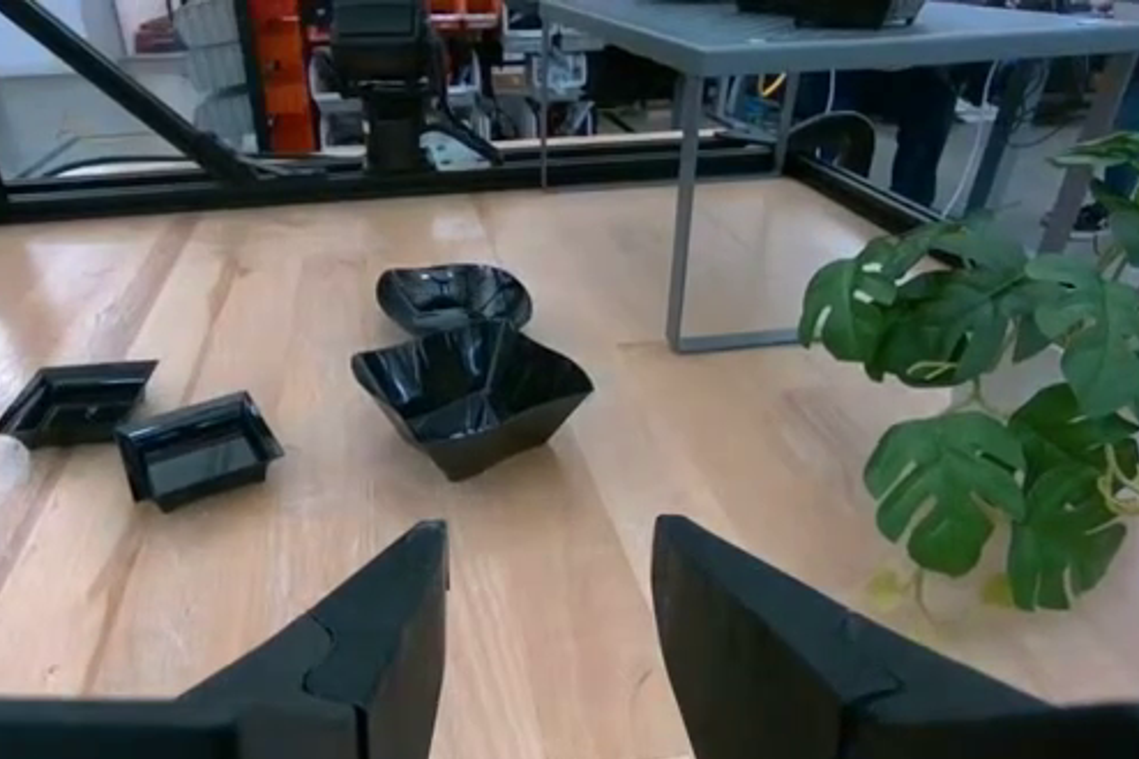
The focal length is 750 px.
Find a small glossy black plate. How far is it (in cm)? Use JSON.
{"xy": [199, 451], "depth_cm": 33.4}
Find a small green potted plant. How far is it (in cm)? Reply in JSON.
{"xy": [1034, 469], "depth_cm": 23.7}
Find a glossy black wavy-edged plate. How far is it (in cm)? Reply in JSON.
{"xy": [476, 391], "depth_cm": 37.3}
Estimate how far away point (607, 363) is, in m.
0.409
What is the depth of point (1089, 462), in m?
0.234
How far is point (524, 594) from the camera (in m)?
0.271
